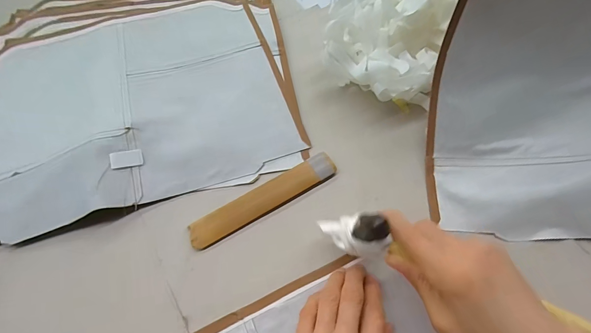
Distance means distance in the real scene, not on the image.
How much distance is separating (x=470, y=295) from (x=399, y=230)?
6.5cm

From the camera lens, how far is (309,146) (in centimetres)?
37.2

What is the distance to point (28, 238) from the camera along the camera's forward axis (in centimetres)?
32.8

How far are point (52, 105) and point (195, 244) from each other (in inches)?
10.35

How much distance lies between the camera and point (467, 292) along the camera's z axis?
0.675ft

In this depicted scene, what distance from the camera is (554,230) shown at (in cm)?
30.4

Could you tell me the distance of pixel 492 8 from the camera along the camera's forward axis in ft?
1.009

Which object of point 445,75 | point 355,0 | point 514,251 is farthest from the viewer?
point 355,0

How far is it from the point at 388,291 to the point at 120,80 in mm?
409

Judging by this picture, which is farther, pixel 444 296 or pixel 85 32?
pixel 85 32

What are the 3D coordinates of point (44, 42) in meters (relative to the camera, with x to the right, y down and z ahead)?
(-0.380, -0.187, 0.465)

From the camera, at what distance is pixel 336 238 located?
288mm

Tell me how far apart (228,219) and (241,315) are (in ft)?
0.314

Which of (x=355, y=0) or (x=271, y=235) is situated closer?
(x=271, y=235)

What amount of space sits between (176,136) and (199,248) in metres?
0.140

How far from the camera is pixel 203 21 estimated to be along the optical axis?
0.470 meters

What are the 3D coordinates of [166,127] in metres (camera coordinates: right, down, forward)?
(-0.157, -0.047, 0.374)

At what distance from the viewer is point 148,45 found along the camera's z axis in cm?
44.4

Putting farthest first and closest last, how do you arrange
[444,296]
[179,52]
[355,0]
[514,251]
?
[179,52] → [355,0] → [514,251] → [444,296]

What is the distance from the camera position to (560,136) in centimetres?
34.3

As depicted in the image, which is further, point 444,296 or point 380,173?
point 380,173

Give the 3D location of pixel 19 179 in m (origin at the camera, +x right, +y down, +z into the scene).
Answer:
(-0.313, 0.015, 0.349)

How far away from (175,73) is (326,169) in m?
0.246
